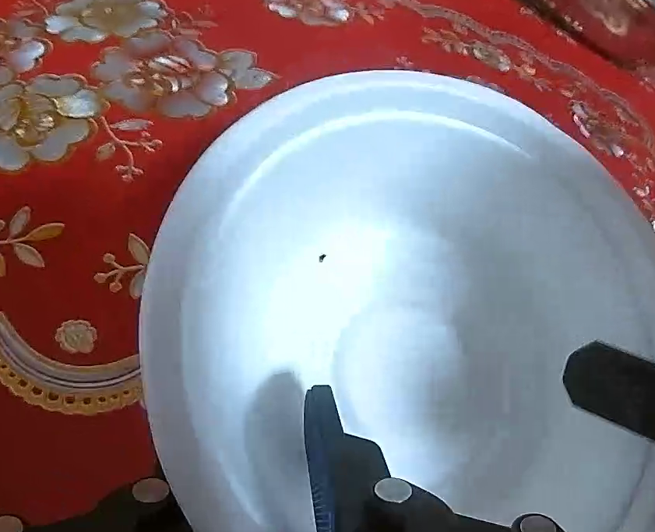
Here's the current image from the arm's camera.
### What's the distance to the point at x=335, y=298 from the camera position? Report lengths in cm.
approx. 14.3 cm

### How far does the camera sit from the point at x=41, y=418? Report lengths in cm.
approx. 11.2 cm

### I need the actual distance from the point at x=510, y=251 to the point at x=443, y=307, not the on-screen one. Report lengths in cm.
approx. 3.0 cm

